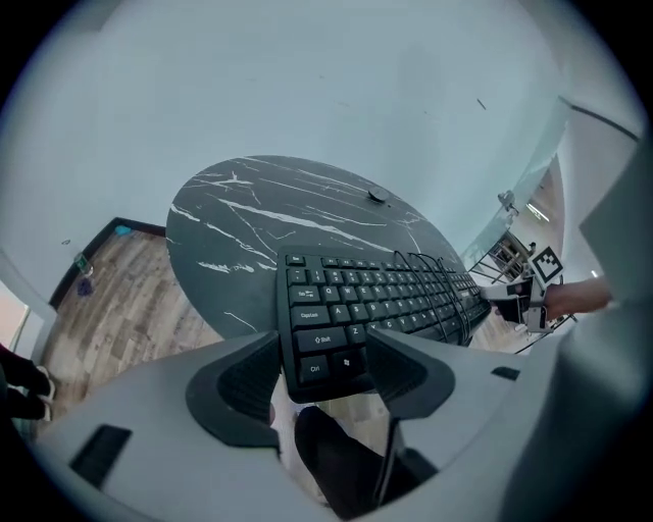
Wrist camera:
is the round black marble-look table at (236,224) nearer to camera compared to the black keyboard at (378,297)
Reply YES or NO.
NO

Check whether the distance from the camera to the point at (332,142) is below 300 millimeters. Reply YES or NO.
NO

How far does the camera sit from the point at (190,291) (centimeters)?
approx. 12.0 centimeters

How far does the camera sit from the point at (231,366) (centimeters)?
approx. 4.7 centimeters

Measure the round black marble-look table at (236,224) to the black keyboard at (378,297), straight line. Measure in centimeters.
approx. 20.8 centimeters

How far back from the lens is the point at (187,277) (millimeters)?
approx. 127 millimeters

